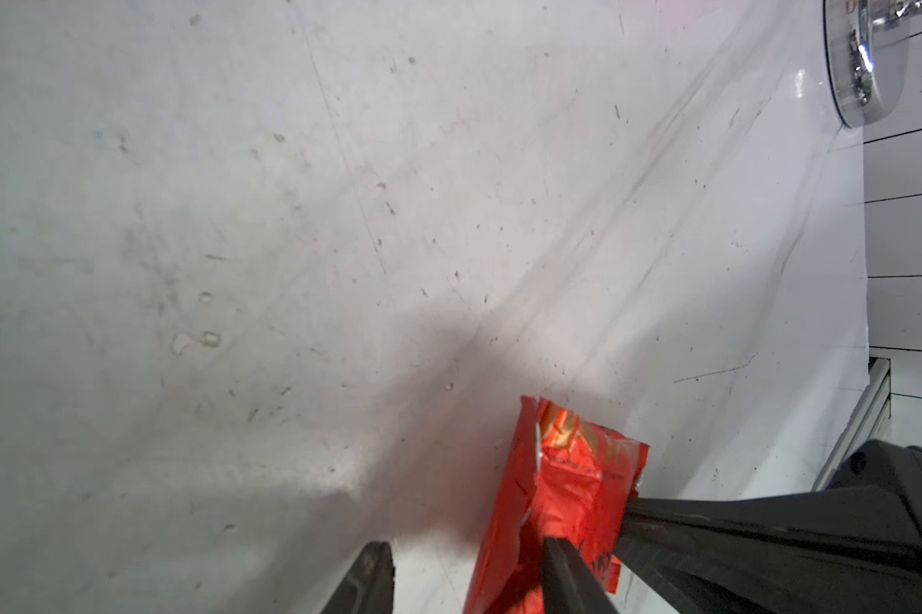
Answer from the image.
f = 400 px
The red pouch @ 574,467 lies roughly 4 centimeters from the fingertips.
